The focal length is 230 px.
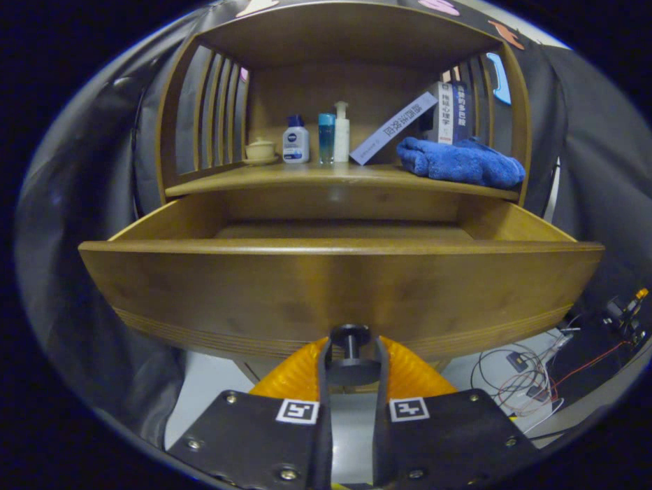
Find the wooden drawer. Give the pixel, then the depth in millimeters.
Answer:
(337, 281), 126 millimeters

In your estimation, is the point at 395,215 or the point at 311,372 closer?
the point at 311,372

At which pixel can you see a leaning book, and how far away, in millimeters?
(393, 129), 386 millimeters

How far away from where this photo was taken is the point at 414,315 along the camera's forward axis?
0.444ft

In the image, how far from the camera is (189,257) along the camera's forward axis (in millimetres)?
128

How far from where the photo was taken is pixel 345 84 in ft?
1.545

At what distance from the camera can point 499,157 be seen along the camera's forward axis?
226 mm

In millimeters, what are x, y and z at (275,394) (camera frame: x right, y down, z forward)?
(-25, 75, 79)

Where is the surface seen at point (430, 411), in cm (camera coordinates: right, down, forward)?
(3.5, 6.9, 5.4)

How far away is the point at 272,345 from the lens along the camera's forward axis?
15.7 centimetres

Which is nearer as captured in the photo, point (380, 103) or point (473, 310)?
point (473, 310)

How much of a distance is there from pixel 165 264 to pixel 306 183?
18.6 centimetres

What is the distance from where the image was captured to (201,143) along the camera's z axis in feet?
1.130

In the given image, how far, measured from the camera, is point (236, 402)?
63mm

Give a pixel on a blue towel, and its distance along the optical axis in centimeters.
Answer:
(462, 161), 23.7 centimeters

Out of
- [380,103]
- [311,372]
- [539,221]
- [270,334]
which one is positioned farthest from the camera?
[380,103]

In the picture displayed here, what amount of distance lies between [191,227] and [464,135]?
0.545m

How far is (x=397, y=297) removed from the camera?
5.07 inches

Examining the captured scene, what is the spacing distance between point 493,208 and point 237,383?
669mm

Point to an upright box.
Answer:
[451, 110]

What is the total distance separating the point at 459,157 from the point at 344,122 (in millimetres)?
344
